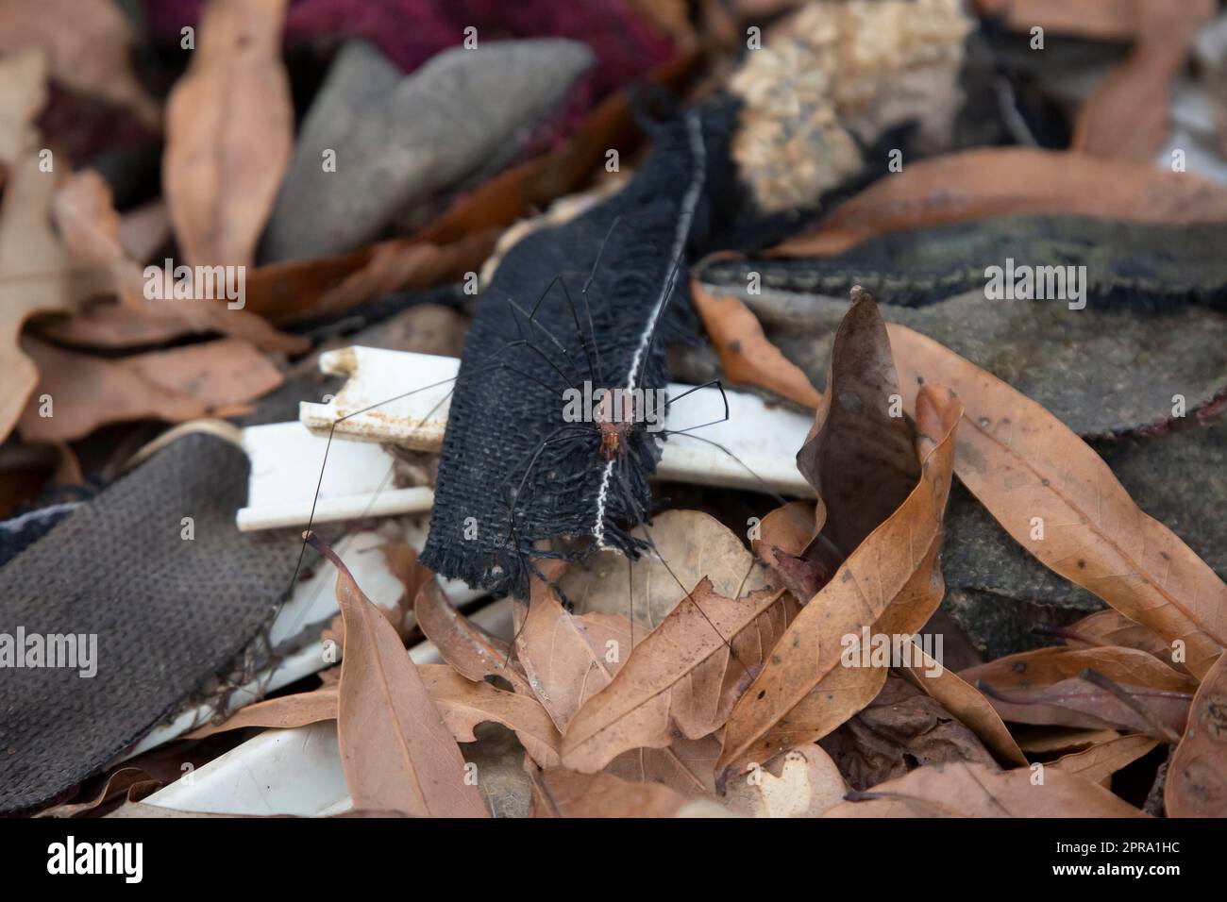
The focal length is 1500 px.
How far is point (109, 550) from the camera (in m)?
0.241
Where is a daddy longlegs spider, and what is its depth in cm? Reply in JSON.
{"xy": [589, 441], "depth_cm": 23.4}
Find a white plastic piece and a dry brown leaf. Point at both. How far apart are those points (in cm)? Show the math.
White plastic piece: at (679, 454), depth: about 24.0 cm
Dry brown leaf: at (853, 607), depth: about 21.4 cm
Gap across the image: about 3.2 cm
Depth gap = 24.0 - 21.4 = 2.6 cm
Total distance = sqrt(gap across the image^2 + depth gap^2) = sqrt(3.2^2 + 2.6^2) = 4.1 cm
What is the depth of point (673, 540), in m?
0.235
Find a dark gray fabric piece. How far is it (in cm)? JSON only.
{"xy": [555, 354], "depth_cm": 24.9}
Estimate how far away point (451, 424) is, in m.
0.237
